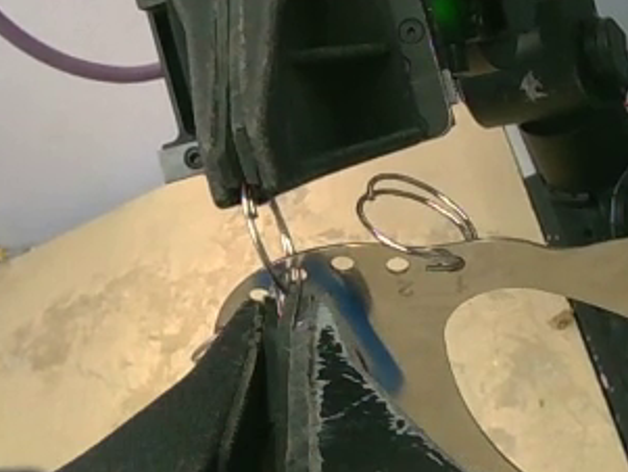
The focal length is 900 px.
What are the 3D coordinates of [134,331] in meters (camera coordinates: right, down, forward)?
(-0.140, 0.073, 0.713)

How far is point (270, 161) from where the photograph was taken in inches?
5.97

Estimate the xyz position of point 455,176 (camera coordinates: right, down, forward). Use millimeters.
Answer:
(102, -43, 645)

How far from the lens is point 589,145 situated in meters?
0.524

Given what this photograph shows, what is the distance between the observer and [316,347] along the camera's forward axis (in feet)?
0.395

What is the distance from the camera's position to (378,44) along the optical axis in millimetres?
211

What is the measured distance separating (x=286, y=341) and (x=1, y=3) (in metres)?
0.748

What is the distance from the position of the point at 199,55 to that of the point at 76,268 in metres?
0.684

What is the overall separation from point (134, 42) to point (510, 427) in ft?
1.663

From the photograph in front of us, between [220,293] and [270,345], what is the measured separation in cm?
57.4

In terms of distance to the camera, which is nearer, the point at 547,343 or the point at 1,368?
the point at 547,343

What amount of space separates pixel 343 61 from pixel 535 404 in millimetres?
330

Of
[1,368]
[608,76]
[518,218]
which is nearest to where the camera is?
[608,76]

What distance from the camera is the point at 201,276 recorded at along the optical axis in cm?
71.9

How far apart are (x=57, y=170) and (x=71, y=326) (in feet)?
0.684

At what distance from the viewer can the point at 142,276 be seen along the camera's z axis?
760 mm

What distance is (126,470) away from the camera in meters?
0.082

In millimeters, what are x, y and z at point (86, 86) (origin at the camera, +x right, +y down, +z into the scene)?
(-214, -141, 843)

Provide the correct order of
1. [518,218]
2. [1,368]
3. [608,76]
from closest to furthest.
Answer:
[608,76]
[518,218]
[1,368]

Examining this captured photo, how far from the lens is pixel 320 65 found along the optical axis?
19.1 cm

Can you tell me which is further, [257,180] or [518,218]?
[518,218]

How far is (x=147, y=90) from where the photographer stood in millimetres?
847
